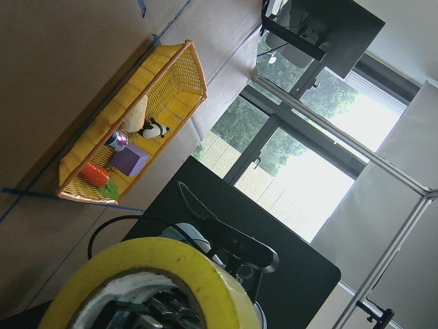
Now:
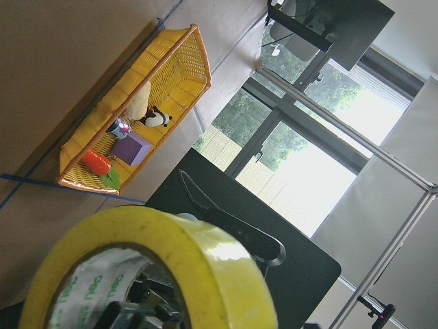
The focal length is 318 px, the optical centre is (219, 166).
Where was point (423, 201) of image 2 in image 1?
[419, 206]
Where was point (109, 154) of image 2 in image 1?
[108, 165]
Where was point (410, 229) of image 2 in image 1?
[407, 234]
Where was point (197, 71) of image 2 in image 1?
[193, 83]
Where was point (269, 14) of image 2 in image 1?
[264, 25]
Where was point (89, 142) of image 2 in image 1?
[88, 154]
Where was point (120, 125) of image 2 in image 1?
[118, 138]
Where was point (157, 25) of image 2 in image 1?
[152, 41]
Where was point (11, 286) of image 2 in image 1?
[12, 297]
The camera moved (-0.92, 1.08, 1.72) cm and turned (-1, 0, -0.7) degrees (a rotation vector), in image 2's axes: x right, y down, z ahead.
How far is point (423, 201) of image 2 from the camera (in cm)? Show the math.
In image 1: (419, 206)
Lens distortion: small
Corrected for the turn = (419, 206) rotated by (1, 0, 0.7) degrees = (418, 203)
Parallax in x = 418 - 423 = -5 px, too small to triangulate
Depth by eye ≈ 135.0 cm
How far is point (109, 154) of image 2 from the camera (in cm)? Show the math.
In image 1: (108, 165)
Lens distortion: small
Corrected for the turn = (108, 165) rotated by (1, 0, 0.7) degrees = (108, 158)
Parallax in y = 158 - 154 = 4 px, too small to triangulate
Depth by eye ≈ 78.1 cm
